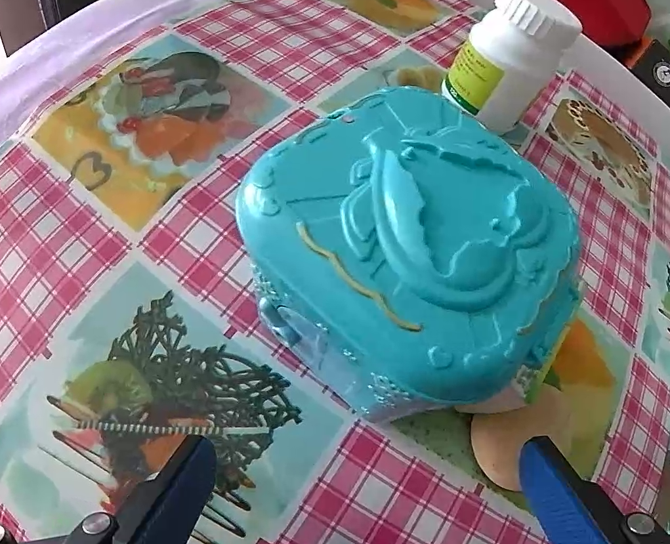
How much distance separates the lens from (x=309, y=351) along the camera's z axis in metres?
0.131

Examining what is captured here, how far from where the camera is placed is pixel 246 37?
0.804 ft

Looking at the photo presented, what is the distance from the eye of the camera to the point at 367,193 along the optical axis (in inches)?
3.54

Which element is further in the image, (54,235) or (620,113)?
(620,113)

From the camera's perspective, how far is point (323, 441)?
0.472 feet

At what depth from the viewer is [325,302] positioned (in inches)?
3.29

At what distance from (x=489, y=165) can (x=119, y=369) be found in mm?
150

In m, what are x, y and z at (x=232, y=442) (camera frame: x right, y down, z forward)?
(-0.039, 0.062, 0.137)

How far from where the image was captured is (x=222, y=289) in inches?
6.58

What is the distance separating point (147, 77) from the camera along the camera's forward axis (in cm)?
21.1

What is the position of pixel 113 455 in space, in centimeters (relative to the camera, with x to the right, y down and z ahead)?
(-8.6, 6.5, 12.4)

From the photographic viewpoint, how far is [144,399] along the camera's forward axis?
0.454 feet

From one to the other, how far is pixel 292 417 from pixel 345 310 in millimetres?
82

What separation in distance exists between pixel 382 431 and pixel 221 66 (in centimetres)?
22.9

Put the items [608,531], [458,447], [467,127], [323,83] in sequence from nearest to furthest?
[608,531] < [467,127] < [458,447] < [323,83]

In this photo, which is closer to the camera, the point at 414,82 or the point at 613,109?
the point at 414,82

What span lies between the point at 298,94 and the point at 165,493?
22.0 cm

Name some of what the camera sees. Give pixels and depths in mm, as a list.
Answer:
- teal box [413,247]: 83 mm
- puff [505,443]: 141 mm
